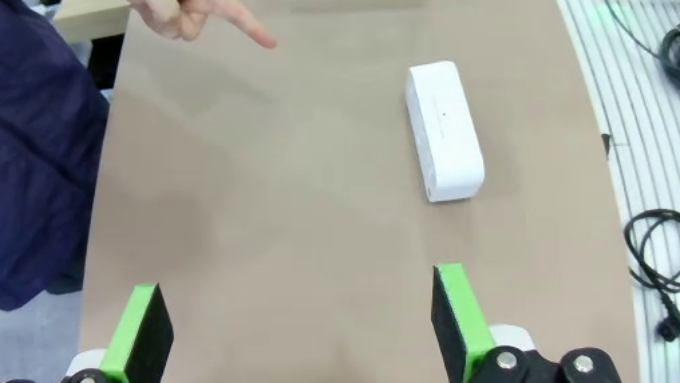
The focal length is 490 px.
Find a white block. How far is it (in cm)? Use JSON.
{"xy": [443, 129], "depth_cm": 44.6}
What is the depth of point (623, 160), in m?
0.62
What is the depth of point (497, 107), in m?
0.53
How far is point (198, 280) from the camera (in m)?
0.48
